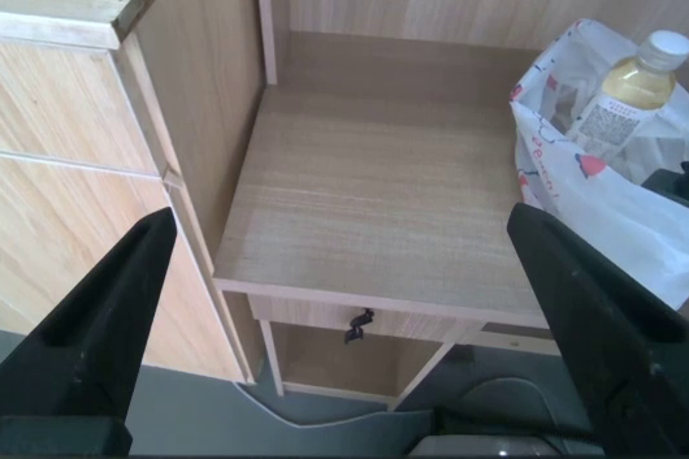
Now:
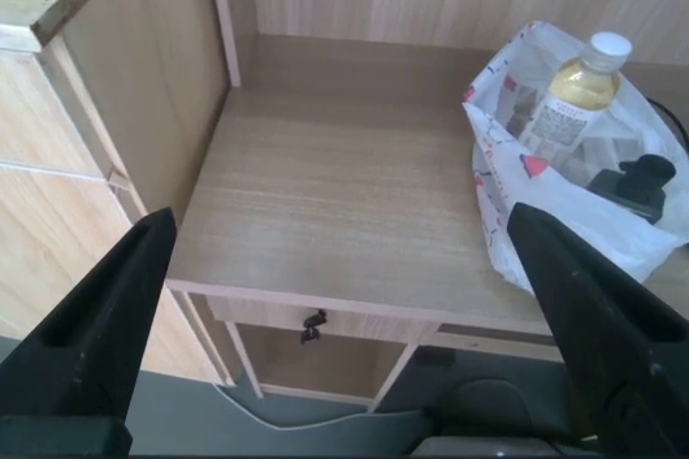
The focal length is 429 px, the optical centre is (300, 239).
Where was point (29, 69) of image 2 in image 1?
[101, 66]
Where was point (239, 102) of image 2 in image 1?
[276, 99]
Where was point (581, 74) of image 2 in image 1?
[636, 73]
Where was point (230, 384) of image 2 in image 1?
[251, 382]
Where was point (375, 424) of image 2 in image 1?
[389, 422]
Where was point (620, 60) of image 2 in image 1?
[680, 59]
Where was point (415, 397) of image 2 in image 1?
[435, 395]
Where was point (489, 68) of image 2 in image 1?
[536, 66]
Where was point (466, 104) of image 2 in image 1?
[513, 103]
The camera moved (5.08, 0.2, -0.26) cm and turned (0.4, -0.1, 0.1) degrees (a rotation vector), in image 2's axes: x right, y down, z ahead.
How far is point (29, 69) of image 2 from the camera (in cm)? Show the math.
Same point in image 1: (101, 66)
Lens distortion: small
Corrected for the turn = (101, 66) rotated by (-0.4, 0.1, -0.1) degrees = (102, 70)
Disparity in x = 102 − 29 = 73 px
Pixels from centre = 102 − 300 = -198 px
Depth = (focal length × move right − pixels from centre × move ahead) ÷ disparity = (429 × 5.08 − (-198) × (-0.26)) ÷ 73 = (2179.32 − 51.48) ÷ 73 = 2127.84 ÷ 73 = 29.1 cm
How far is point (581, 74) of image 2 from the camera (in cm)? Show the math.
Same point in image 1: (636, 73)
Lens distortion: small
Corrected for the turn = (636, 73) rotated by (-0.4, 0.1, -0.1) degrees = (636, 76)
Disparity in x = 636 − 581 = 55 px
Pixels from centre = 636 − 300 = 336 px
Depth = (focal length × move right − pixels from centre × move ahead) ÷ disparity = (429 × 5.08 − 336 × (-0.26)) ÷ 55 = (2179.32 − (-87.36)) ÷ 55 = 2266.68 ÷ 55 = 41.2 cm
